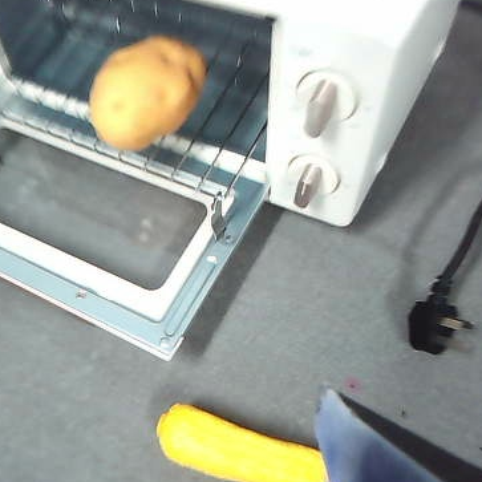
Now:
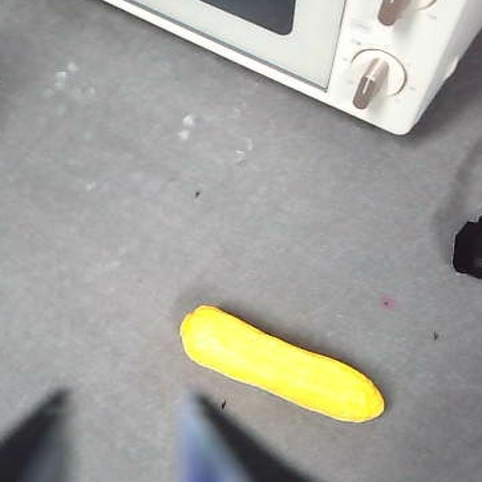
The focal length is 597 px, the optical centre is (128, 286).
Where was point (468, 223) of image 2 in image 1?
[417, 303]
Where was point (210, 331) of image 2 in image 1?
[186, 429]
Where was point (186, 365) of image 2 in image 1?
[166, 466]
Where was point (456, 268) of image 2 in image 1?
[413, 346]
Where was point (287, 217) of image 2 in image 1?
[248, 308]
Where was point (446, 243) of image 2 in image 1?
[401, 322]
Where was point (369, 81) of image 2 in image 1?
[306, 185]
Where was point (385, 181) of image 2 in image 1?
[336, 267]
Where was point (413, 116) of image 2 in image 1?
[352, 209]
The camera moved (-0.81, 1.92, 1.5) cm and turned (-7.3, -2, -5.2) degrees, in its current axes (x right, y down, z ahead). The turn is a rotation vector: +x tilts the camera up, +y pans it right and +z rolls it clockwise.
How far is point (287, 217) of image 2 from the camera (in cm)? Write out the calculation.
In image 1: (248, 308)
Lens distortion: small
Without the rotation = (248, 308) rotated by (7.3, 2, 5.2) degrees = (271, 244)
Parallax in y = 244 - 217 = 27 px
Pixels from centre = 244 - 286 = -42 px
Depth = (focal length × move down - pixels from centre × move ahead) / parallax = (597 × 1.92 - (-42) × 1.5) / 27 = (1146.24 - (-63)) / 27 = 1209.24 / 27 = 44.8 cm
